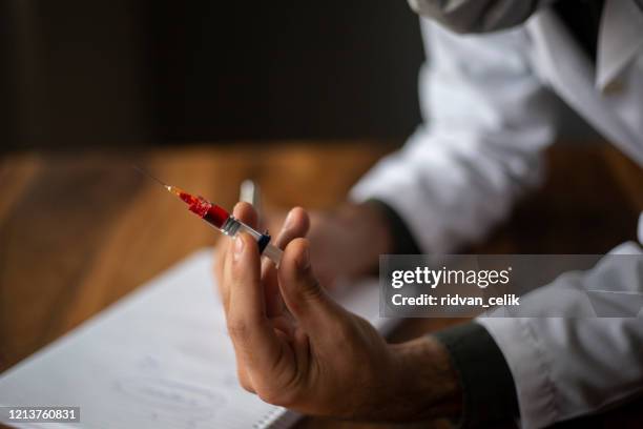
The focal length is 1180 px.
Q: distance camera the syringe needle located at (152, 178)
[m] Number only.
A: 0.684
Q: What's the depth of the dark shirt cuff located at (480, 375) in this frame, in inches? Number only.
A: 27.7
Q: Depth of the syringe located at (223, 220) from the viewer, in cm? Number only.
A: 65.4
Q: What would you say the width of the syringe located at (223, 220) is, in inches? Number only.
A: 0.4
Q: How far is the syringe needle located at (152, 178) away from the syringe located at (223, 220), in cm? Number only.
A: 5.8
